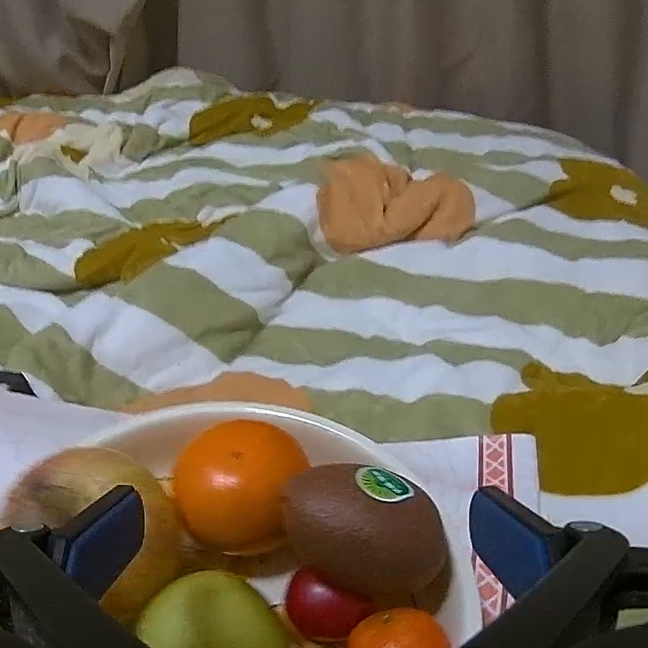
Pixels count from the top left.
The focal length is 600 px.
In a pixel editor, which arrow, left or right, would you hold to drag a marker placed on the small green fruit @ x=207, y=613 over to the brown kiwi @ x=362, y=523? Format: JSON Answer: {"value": "right"}
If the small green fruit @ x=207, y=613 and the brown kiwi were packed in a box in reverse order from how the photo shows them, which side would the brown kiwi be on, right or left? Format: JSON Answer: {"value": "left"}
